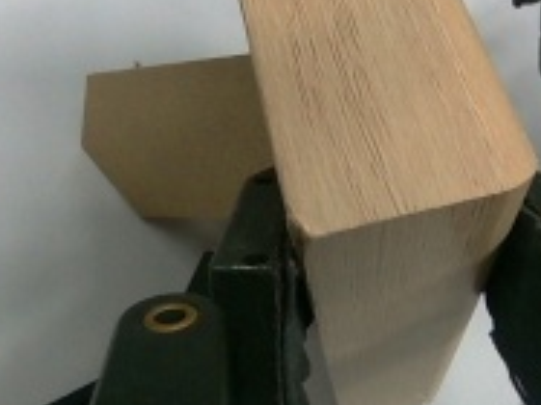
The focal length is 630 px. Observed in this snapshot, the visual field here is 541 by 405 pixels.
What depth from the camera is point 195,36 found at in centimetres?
22.9

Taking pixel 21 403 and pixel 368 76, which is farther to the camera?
pixel 21 403

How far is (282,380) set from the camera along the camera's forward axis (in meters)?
0.077

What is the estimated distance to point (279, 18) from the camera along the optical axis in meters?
0.074

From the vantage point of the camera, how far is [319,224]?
6.3 cm

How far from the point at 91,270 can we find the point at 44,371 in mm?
28

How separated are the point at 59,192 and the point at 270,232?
4.77 inches

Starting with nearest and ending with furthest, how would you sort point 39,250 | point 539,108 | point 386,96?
point 386,96 → point 39,250 → point 539,108

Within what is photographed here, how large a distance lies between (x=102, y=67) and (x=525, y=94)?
0.563ft

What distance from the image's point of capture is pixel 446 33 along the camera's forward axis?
0.071 m

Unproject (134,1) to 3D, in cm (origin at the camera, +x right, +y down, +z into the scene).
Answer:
(-4.8, -7.2, 23.0)

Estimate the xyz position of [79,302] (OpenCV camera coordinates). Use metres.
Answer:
(-0.049, 0.026, 0.169)

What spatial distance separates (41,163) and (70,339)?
2.11 inches

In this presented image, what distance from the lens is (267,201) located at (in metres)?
0.086

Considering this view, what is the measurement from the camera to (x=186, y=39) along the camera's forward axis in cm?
22.7

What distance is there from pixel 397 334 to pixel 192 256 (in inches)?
3.77

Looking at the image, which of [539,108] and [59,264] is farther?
[539,108]

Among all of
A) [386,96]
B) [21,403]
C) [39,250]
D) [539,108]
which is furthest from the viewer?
[539,108]

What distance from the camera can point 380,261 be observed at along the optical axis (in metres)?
0.071

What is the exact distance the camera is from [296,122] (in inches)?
2.64

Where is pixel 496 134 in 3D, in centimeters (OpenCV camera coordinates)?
(2.4, -0.7, 6.6)

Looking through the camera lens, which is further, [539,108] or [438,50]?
[539,108]

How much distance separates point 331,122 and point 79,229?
0.128 metres
